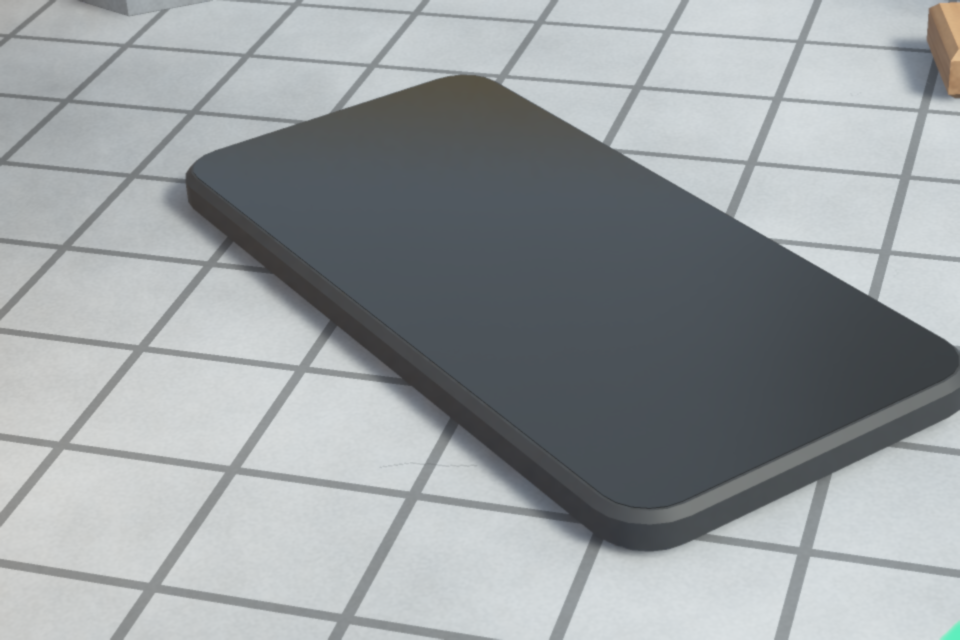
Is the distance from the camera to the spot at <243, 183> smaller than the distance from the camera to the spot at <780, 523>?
nope
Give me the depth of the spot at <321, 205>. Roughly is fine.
16 in
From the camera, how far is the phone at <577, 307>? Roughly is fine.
14 in
